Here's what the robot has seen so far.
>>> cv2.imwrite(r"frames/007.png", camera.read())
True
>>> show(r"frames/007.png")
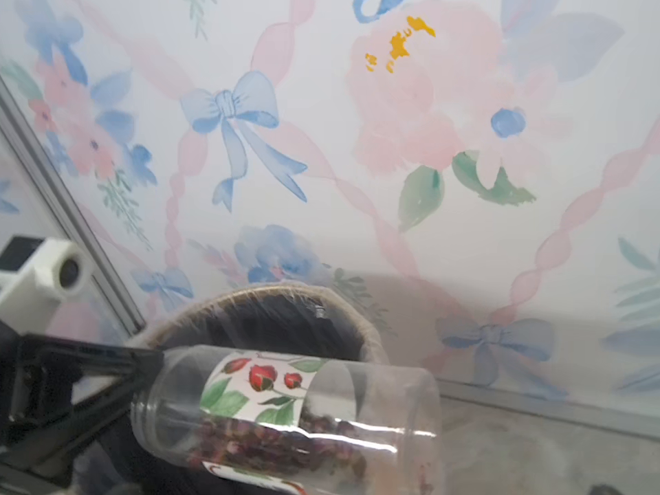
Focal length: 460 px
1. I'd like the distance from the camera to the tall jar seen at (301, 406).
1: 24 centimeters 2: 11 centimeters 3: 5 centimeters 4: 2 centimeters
1
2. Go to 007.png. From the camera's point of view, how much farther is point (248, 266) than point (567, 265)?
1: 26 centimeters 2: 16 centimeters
1
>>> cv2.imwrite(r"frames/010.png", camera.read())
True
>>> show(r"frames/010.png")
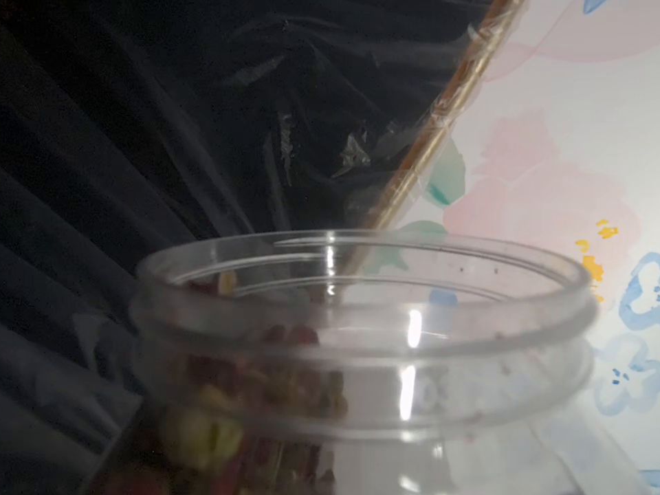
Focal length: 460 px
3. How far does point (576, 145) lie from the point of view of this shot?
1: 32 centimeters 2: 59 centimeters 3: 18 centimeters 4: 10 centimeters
1
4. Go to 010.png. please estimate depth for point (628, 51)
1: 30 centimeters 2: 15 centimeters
1
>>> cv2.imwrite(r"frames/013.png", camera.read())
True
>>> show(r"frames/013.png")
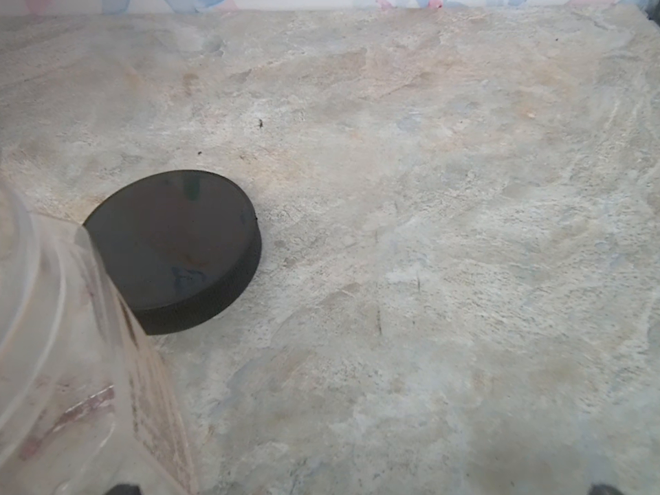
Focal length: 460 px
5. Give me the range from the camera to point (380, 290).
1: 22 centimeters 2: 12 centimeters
1
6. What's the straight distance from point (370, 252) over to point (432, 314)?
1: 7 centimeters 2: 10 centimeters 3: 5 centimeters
3
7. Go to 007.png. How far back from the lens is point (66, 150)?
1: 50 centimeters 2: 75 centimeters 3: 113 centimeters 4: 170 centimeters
2
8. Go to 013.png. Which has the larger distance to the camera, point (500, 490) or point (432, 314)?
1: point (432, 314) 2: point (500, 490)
1
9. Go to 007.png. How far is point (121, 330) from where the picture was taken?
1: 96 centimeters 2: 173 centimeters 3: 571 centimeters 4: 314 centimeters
1
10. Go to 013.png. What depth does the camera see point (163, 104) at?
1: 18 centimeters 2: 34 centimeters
2
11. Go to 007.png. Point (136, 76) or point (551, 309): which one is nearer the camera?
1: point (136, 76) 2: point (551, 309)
2
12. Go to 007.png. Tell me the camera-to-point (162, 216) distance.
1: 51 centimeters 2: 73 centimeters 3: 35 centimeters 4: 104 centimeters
2
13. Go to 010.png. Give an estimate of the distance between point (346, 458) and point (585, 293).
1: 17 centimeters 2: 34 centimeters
2
